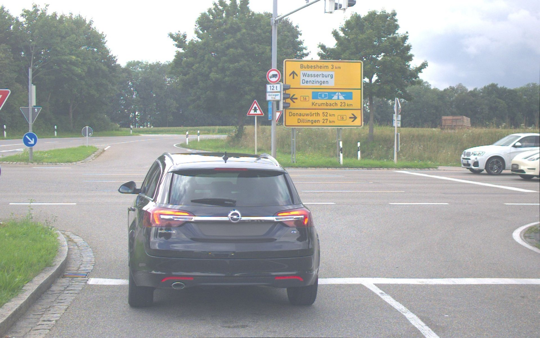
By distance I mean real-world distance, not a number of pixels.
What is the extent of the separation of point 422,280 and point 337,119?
29317 mm

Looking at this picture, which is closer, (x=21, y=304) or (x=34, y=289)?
(x=21, y=304)

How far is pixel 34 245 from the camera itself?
12441 mm

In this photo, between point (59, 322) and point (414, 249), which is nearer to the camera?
point (59, 322)

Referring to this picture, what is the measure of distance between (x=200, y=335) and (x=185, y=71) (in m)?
63.5

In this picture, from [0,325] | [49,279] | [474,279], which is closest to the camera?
[0,325]

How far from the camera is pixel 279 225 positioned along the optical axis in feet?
27.6

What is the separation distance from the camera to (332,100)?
1595 inches

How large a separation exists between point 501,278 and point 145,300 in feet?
16.1

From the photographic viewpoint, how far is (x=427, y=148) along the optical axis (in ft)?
181

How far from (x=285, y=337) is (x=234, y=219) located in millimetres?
1121

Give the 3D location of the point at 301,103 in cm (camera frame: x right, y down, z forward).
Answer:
(139, -257, 4030)

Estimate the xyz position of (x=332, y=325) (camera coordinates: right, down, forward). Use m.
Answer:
(0.58, 1.43, 8.68)

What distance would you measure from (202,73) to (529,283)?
5876 centimetres

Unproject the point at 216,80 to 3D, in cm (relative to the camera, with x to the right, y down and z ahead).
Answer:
(-366, -595, 6837)

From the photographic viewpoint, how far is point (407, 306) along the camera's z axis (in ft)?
31.2

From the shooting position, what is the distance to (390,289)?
34.3 ft

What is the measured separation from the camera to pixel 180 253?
8363 mm

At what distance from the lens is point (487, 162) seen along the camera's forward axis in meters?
36.9

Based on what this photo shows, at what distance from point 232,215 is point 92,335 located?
156cm

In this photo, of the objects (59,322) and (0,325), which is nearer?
(0,325)

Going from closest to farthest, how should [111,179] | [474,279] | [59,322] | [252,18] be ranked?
[59,322] < [474,279] < [111,179] < [252,18]

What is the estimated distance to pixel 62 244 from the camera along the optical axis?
12741 millimetres
